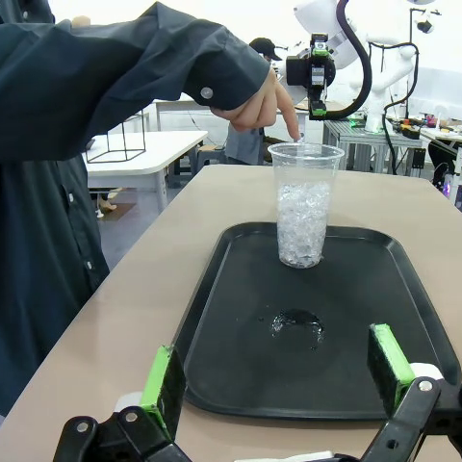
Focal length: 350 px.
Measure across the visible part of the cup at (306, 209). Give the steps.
Actual size ~ 16.0 cm
Endpoints: (306, 143), (306, 268)
Size in the image = 268 - 143 = 125 px
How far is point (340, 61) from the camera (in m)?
0.670
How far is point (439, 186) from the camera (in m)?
2.615
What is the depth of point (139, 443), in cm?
7.9
